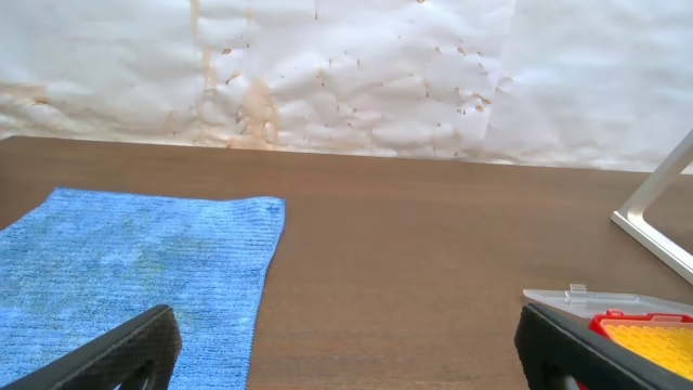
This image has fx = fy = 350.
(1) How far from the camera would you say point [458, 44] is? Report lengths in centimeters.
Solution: 54.7
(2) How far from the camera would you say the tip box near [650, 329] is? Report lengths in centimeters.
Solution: 25.0
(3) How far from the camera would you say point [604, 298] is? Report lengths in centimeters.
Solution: 34.7
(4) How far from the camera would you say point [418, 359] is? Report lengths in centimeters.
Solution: 27.9
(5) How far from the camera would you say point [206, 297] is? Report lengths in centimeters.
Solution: 31.4
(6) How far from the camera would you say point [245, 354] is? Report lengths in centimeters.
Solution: 26.8
